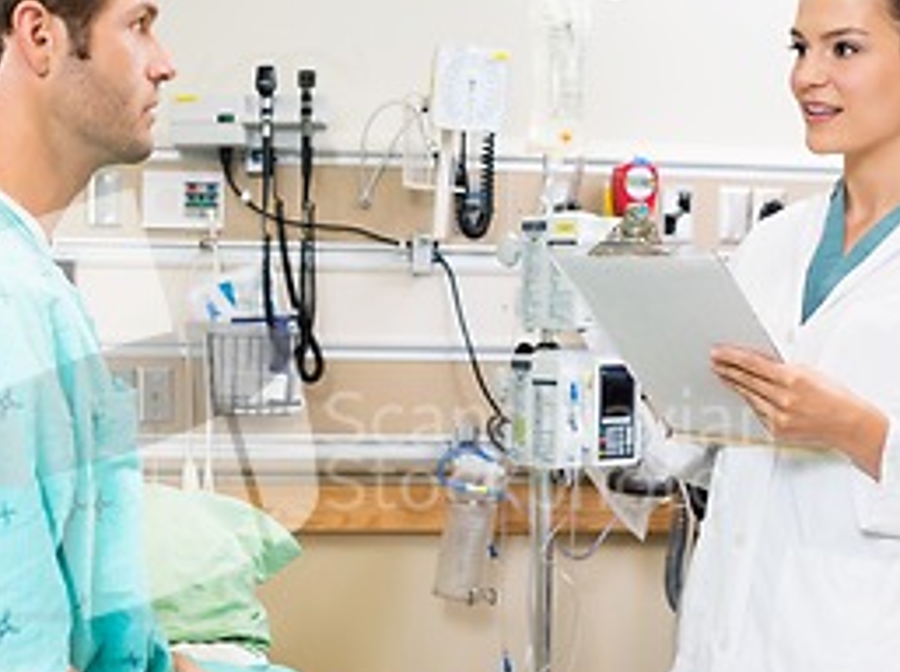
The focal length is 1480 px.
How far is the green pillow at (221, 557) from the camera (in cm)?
206.2
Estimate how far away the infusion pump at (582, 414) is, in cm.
219.3
